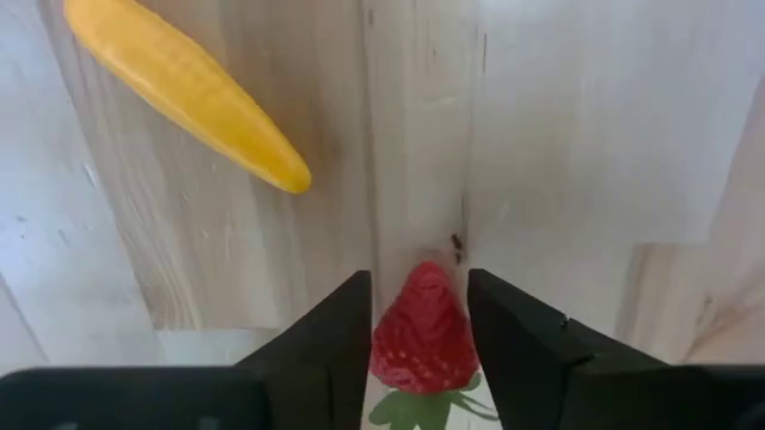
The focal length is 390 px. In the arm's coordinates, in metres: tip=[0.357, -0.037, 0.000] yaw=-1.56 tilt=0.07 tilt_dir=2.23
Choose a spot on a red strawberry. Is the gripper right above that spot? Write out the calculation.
Red strawberry: at (417, 332)
Where the gripper would land: (420, 283)
Gap right in the image ≈ -0.001 m
Gap up in the image ≈ -0.008 m
Image right, in the arm's axes = (cos(yaw), sin(yaw)) = (cos(-1.56), sin(-1.56)) = (0.011, -1.000)
Image up, in the arm's axes = (-sin(yaw), cos(yaw)) = (1.000, 0.011)
Move = gap right × image right + gap up × image up = -0.001 × (0.011, -1.000) + (-0.008) × (1.000, 0.011) = (-0.008, 0.001) m
Goal = tip + move = (0.357, -0.037) + (-0.008, 0.001) = (0.349, -0.036) m
Distance to move = √((-0.008)² + 0.001²) = 0.008 m
Lined up (within 0.02 m)? 0.008 < 0.02, so yes
